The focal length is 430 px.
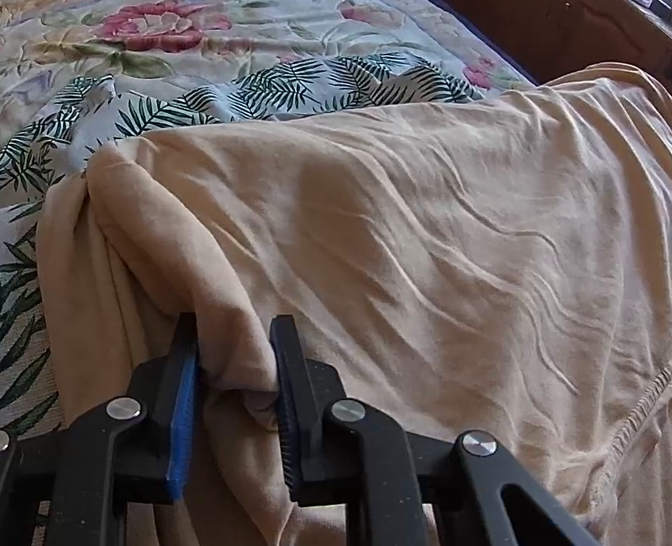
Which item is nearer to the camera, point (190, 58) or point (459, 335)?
point (459, 335)

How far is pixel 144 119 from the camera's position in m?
0.407

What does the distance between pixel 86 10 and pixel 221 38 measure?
354 millimetres

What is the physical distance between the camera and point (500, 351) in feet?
0.459

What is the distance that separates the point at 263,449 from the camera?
10.4 centimetres

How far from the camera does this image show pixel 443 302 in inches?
5.67

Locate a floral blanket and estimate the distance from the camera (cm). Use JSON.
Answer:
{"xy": [143, 26], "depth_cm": 65.5}

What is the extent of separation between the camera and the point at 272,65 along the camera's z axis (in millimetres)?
629

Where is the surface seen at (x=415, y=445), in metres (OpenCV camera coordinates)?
(0.017, 0.034, 0.079)

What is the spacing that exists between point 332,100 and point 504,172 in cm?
47.3

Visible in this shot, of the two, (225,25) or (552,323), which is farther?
(225,25)

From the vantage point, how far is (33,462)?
0.059 meters

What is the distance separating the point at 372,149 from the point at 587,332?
119 millimetres

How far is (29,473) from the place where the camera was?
0.186 feet

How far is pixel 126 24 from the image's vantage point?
0.652m

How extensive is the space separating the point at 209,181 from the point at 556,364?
0.144 m

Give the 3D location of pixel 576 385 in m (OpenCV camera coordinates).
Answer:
(0.096, 0.045, 0.145)

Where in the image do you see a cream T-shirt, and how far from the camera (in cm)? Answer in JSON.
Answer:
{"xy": [422, 230], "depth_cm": 15.5}

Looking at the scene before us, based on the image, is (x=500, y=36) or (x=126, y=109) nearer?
(x=126, y=109)
